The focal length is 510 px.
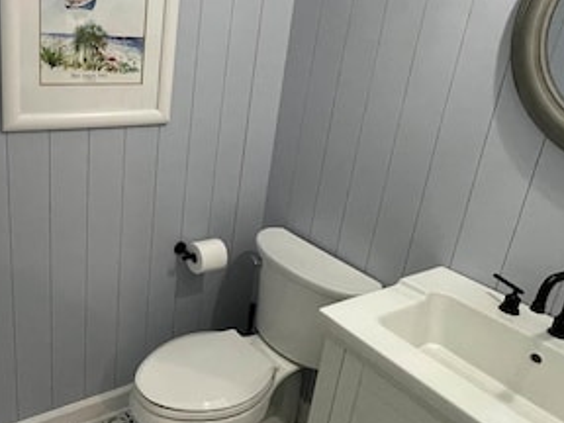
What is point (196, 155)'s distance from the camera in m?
1.69

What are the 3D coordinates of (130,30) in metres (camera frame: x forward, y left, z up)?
(1.35, 0.43, 0.51)

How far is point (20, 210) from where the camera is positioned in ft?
4.36

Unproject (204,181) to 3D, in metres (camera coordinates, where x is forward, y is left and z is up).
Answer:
(1.75, 0.28, 0.11)

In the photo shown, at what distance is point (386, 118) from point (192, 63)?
60 centimetres

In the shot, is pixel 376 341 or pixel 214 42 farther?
pixel 214 42

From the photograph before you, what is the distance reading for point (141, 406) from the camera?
54.6 inches

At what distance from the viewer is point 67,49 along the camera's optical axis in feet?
4.09

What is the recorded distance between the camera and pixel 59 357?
1.61 m

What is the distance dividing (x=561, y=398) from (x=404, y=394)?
0.36 m

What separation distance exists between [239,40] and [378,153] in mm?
565

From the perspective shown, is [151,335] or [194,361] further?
[151,335]

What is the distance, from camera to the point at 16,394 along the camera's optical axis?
5.05ft

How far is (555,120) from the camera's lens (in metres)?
1.29

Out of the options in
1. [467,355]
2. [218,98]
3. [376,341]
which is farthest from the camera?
[218,98]

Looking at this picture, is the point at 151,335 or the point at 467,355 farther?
the point at 151,335

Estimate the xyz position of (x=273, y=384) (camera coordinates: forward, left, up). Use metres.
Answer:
(1.60, 0.05, -0.52)

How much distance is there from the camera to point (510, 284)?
4.34 feet

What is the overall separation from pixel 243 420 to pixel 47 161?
0.92m

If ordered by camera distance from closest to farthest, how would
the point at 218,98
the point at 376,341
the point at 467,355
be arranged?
the point at 376,341 < the point at 467,355 < the point at 218,98

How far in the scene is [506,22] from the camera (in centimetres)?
135

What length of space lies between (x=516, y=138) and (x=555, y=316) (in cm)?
42

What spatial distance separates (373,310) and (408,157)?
1.61 ft
